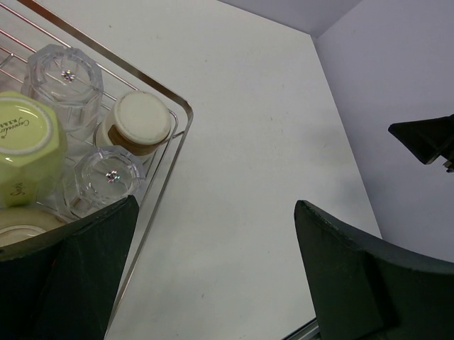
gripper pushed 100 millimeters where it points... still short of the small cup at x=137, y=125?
Yes.
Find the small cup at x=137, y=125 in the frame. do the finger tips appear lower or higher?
Lower.
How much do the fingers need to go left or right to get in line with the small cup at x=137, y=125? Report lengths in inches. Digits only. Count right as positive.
-3.6
